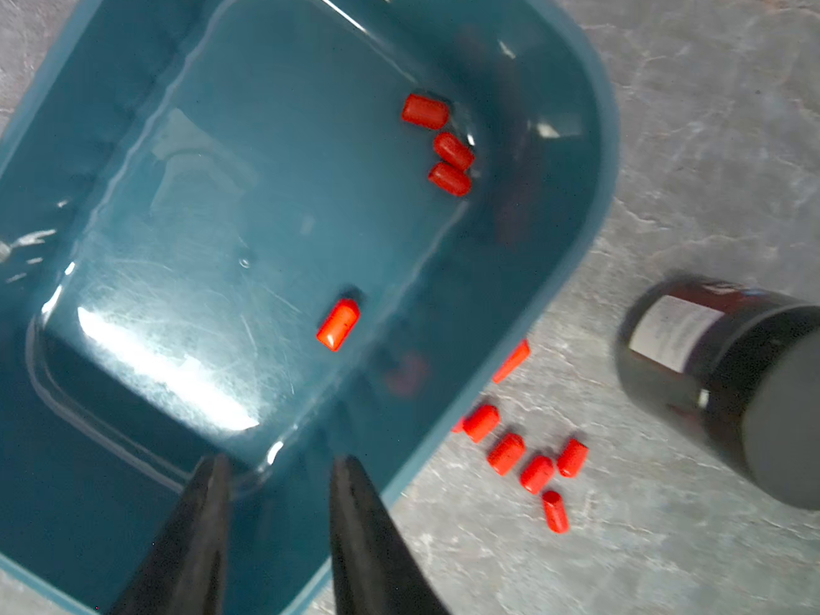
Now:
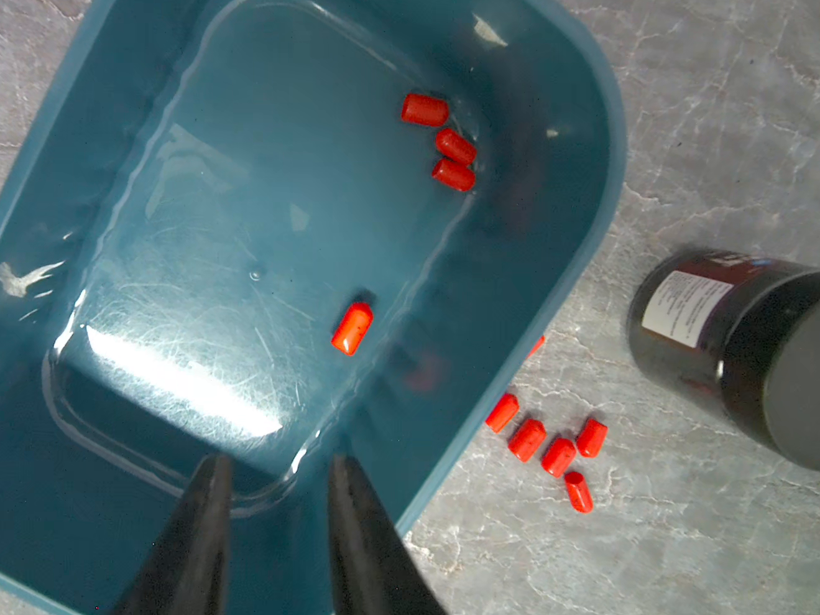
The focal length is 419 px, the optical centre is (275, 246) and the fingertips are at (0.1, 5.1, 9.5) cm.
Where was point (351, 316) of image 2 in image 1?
[338, 312]
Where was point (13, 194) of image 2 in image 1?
[3, 159]
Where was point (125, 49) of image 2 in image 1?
[128, 21]
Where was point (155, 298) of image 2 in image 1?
[144, 276]
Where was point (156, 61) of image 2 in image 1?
[162, 40]
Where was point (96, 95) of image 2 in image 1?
[95, 64]
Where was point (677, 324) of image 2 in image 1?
[664, 348]
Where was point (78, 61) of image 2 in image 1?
[75, 34]
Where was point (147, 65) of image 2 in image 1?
[152, 44]
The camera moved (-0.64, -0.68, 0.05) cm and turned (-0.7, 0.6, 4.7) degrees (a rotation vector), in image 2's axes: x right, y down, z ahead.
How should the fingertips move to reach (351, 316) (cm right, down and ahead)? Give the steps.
Same point in image 1: (338, 312)
Lens distortion: small
With the camera's turn undone = (338, 312) rotated by (0.7, -0.6, -4.7) degrees = (338, 301)
Parallax in y = 301 - 316 = -15 px
Pixels from centre = 301 - 246 = 55 px
Depth = (focal length · move down - pixels from centre · move ahead) / parallax = (419 · (-0.68) - 55 · 0.05) / (-15) = (-284.92 - 2.75) / (-15) = -287.67 / (-15) = 19.2 cm
Right of the camera ≈ 3.5 cm
Down from the camera ≈ 3.0 cm
Offset = (right, down, depth) - fingertips = (3.5, 3.0, 19.2) - (0.1, 5.1, 9.5) = (3.4, -2.1, 9.7) cm
Between the fingers? no
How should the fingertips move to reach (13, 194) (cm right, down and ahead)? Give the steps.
Same point in image 1: (3, 159)
Lens distortion: small, but non-square pixels can throw off triangulation
Depth by eye ≈ 11.9 cm
Right of the camera = (x - centre x) · depth / focal length = (13 - 275) · 11.9 / 419 = -7.4 cm
Down from the camera = (y - centre y) · depth / focal length = (194 - 246) · 11.9 / 419 = -1.5 cm
Offset = (right, down, depth) - fingertips = (-7.4, -1.5, 11.9) - (0.1, 5.1, 9.5) = (-7.5, -6.6, 2.4) cm
Between the fingers? no
